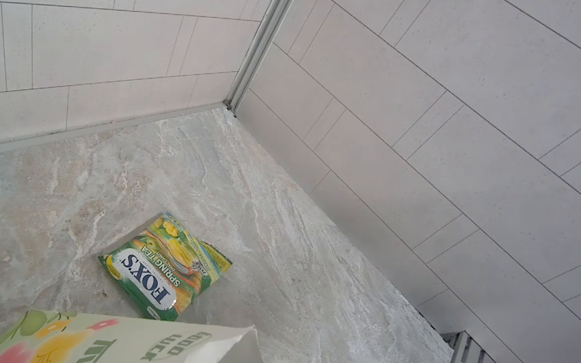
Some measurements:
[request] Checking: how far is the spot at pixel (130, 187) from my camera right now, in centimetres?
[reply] 51.5 cm
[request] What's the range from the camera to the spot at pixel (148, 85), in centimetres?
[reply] 63.5 cm
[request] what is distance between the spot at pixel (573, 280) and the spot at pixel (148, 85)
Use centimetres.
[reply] 83.6 cm
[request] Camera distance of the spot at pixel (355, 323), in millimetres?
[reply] 617 mm
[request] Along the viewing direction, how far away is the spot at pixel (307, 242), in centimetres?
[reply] 68.2 cm
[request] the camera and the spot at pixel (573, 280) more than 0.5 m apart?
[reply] yep
